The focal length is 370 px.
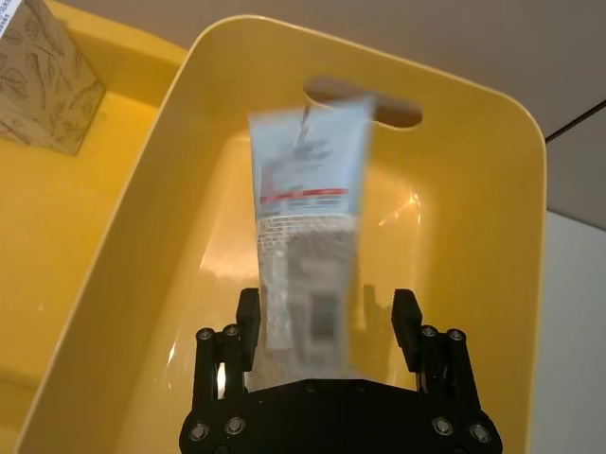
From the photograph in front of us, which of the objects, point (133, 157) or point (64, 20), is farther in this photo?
point (133, 157)

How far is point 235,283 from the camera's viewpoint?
0.929 ft

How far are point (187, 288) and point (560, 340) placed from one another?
12.05 inches

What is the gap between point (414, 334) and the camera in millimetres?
149

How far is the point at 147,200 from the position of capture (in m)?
0.19

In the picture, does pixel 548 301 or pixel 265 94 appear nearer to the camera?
pixel 265 94

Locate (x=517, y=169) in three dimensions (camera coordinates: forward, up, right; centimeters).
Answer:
(22.1, 3.4, 12.7)

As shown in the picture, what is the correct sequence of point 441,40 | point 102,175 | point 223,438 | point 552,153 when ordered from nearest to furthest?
point 223,438
point 441,40
point 552,153
point 102,175

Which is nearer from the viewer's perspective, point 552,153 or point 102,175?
point 552,153

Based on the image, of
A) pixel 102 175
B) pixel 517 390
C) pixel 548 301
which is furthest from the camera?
pixel 548 301

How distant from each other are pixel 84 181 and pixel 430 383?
0.28 meters

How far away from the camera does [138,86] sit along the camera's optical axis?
280 millimetres

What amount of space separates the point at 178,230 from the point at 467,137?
204 millimetres

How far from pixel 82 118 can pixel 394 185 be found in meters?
0.25

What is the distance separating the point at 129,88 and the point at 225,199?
0.371 ft

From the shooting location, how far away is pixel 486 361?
0.670 feet

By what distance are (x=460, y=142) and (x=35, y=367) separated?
33.0 centimetres

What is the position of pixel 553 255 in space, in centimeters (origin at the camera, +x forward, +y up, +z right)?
(32.0, -2.5, 21.6)

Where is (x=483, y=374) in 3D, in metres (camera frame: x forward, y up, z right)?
(0.204, -0.081, 0.099)

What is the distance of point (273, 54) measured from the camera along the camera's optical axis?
0.728 ft

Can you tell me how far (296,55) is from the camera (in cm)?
22.0

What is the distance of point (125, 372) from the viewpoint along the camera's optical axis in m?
0.22

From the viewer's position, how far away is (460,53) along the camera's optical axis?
0.21 m
